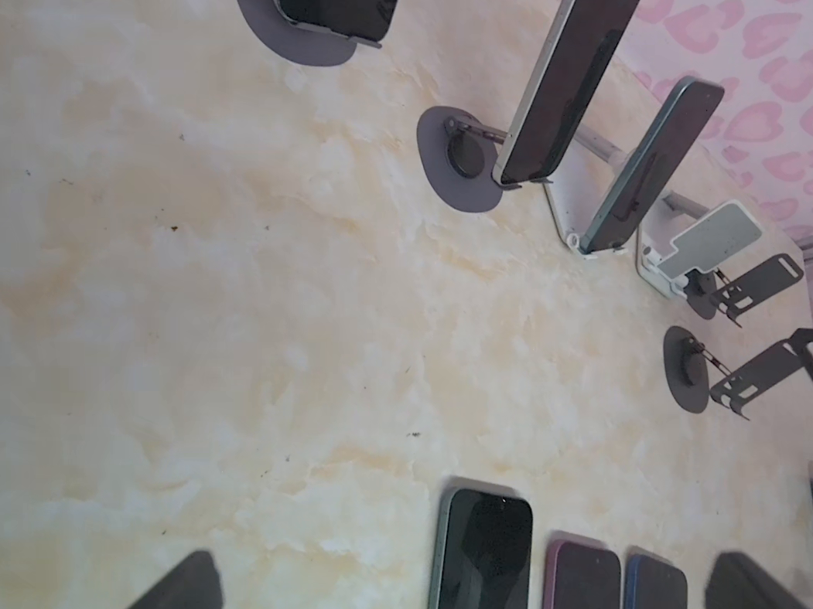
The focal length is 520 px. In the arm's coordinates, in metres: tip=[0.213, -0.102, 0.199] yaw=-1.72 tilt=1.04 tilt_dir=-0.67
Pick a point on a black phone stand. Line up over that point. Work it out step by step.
Black phone stand: at (313, 49)
Where the gripper would land: (189, 534)
Error right in the picture ≈ 0.026 m
Error up in the picture ≈ 0.272 m
Picture right, in the arm's axes = (cos(yaw), sin(yaw)) = (cos(-1.72), sin(-1.72)) = (-0.149, -0.989)
Picture up, in the arm's axes = (-sin(yaw), cos(yaw)) = (0.989, -0.149)
Move = error right × picture right + error up × picture up = 0.026 × (-0.149, -0.989) + 0.272 × (0.989, -0.149) = (0.265, -0.066) m
Goal = tip + move = (0.213, -0.102) + (0.265, -0.066) = (0.478, -0.168) m
Distance to move = √(0.265² + (-0.066)²) = 0.273 m
Lined up to begin with (within 0.02 m)? 0.273 ≥ 0.02, so no
